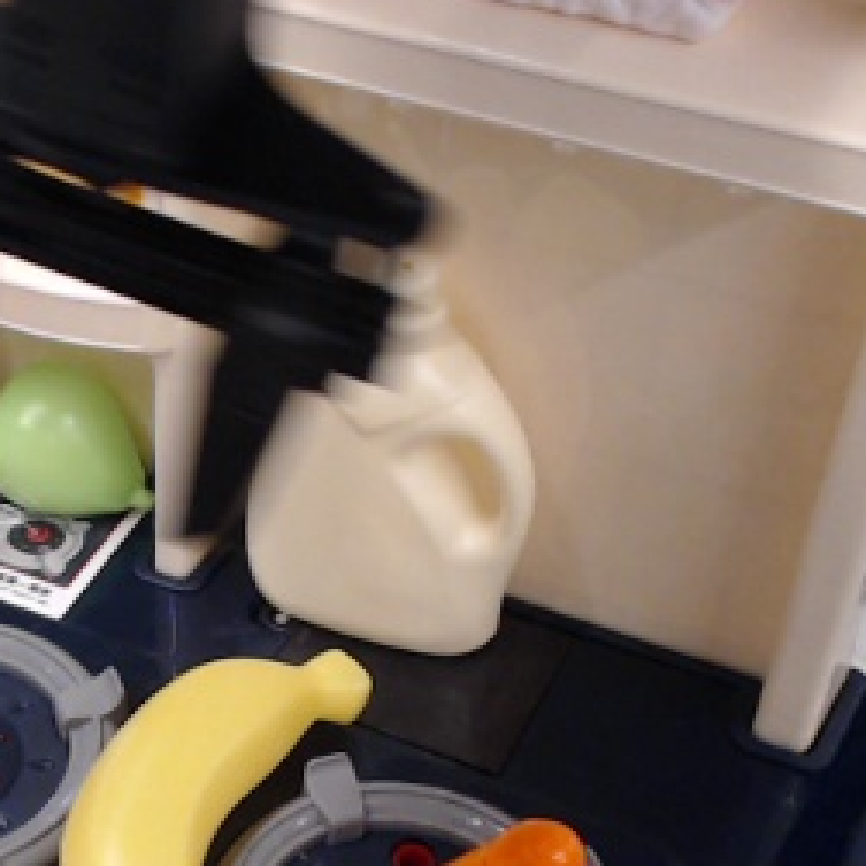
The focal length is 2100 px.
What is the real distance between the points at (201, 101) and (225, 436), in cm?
5.1
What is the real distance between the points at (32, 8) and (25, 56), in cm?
0.8
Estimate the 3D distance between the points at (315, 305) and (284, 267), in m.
0.008
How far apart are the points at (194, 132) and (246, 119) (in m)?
0.009
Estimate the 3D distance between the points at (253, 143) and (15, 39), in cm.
3.9
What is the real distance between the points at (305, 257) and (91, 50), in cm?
4.4
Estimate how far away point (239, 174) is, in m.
0.303
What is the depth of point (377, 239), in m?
0.302
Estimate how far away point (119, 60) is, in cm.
29.0
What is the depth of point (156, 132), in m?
0.296
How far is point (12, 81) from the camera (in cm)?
29.8
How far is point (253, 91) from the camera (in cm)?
31.7
